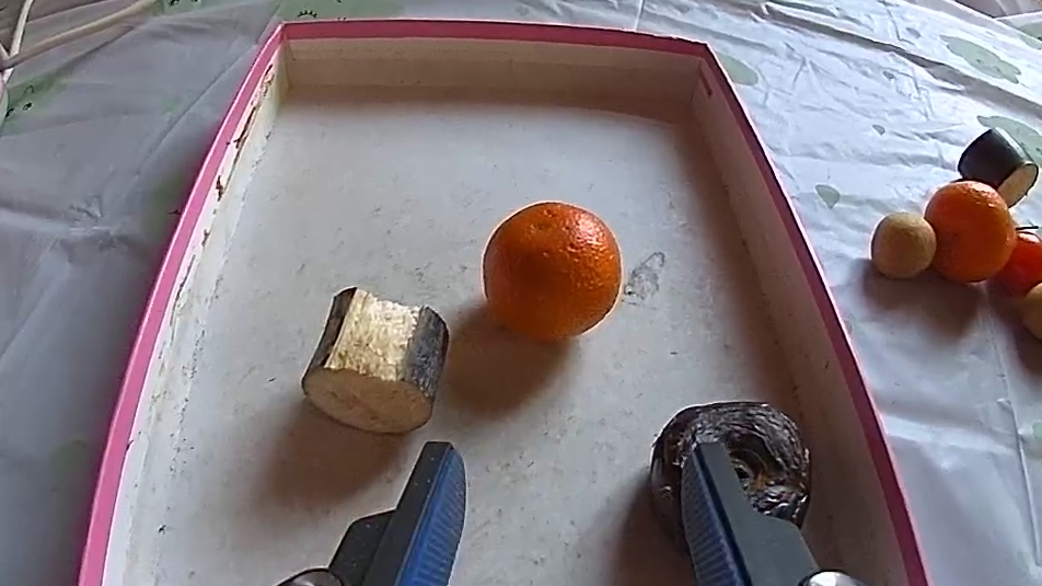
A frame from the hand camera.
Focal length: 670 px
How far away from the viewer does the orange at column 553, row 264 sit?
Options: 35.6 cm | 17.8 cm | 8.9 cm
17.8 cm
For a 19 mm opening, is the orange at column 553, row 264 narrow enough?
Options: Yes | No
No
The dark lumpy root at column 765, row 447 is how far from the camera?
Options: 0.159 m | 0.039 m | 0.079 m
0.159 m
